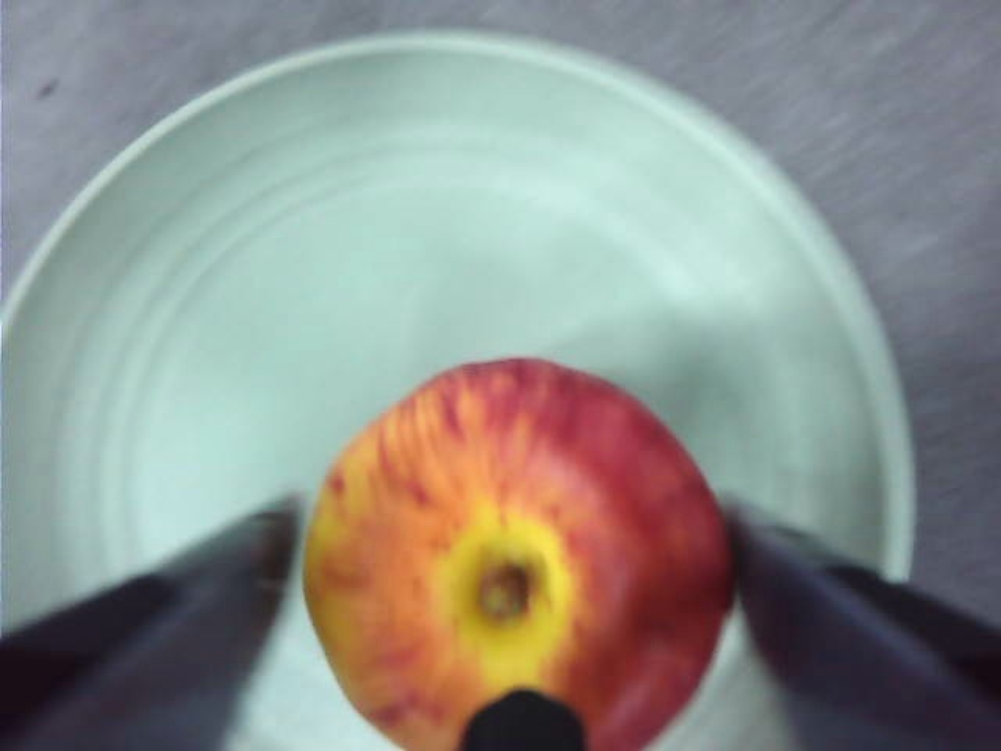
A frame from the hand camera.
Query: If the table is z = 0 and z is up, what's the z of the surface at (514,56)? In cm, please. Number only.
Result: 1.9
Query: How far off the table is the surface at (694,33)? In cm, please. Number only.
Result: 0.0
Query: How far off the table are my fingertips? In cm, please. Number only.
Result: 4.1
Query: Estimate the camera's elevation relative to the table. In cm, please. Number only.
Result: 17.7
